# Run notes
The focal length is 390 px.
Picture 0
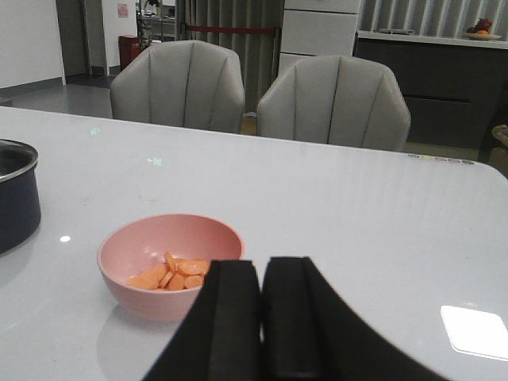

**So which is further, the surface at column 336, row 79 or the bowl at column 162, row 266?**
surface at column 336, row 79

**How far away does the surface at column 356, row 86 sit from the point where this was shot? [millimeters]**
1270

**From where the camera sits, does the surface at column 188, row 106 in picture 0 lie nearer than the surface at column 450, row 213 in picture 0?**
no

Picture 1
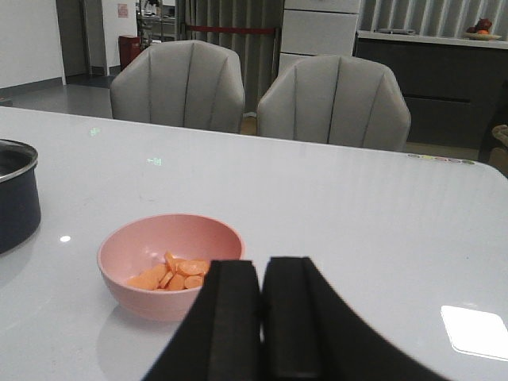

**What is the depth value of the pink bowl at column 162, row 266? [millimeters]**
411

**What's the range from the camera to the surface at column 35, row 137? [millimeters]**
822

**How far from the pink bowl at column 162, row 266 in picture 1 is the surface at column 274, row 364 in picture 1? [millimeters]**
357

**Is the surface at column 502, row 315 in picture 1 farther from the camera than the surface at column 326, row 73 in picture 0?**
no

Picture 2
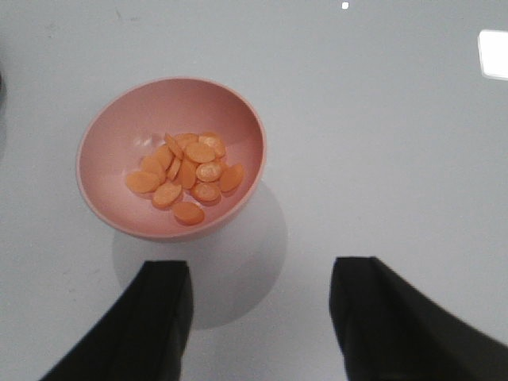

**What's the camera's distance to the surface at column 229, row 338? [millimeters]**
273

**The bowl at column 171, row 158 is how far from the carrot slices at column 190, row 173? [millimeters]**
25

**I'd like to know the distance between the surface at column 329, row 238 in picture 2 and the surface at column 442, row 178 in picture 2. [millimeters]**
111

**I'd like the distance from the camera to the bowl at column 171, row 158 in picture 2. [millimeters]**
326

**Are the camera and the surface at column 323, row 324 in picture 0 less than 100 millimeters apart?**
yes

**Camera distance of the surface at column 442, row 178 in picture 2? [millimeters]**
329

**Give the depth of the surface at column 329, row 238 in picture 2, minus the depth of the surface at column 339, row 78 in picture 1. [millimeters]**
-996

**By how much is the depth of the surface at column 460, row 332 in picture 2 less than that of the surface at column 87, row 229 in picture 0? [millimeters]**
425

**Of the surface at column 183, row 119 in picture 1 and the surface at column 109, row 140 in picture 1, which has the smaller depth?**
surface at column 109, row 140 in picture 1

